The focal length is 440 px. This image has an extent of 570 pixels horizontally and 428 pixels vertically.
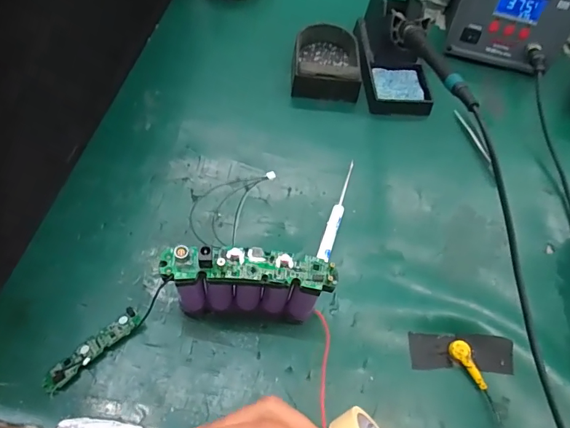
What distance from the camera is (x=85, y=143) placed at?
430 millimetres

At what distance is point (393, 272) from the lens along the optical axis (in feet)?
1.28

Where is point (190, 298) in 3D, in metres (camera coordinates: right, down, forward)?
(-0.074, 0.067, 0.343)

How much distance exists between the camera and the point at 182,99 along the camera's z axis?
0.49 meters

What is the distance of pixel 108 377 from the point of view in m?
0.32

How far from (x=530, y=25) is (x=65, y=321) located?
59.2cm

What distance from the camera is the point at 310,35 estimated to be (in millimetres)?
534

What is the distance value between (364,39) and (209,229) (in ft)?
1.03

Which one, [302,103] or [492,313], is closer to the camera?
[492,313]

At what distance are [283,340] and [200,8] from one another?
463 millimetres

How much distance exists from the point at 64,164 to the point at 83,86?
75 mm

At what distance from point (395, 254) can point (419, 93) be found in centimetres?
21.3

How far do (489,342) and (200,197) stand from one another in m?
0.29

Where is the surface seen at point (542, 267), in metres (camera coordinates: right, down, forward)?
(0.239, 0.050, 0.410)

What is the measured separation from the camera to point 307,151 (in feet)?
1.53

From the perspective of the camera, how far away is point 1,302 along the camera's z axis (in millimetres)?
347

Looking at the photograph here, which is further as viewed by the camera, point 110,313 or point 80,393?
point 110,313

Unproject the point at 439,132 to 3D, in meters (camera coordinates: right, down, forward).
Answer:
(0.175, -0.093, 0.502)

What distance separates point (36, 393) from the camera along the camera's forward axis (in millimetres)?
311

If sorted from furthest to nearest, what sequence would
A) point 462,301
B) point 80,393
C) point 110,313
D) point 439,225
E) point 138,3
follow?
point 138,3, point 439,225, point 462,301, point 110,313, point 80,393

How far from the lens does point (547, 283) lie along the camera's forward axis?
399 millimetres

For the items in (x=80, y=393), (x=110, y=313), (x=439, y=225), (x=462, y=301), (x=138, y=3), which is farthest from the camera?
(x=138, y=3)

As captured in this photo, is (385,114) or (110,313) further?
(385,114)
